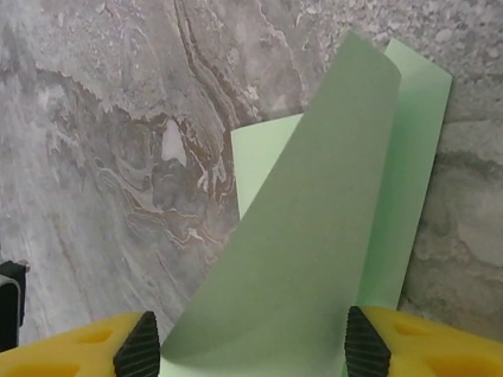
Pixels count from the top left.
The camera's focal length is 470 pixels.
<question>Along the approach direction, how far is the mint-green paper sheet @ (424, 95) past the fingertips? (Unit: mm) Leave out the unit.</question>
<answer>21</answer>
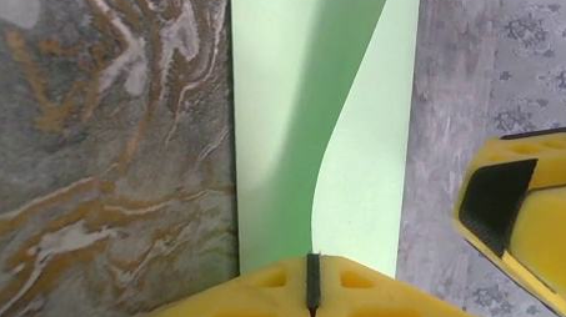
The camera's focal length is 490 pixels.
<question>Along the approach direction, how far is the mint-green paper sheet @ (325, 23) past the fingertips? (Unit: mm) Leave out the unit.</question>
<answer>40</answer>
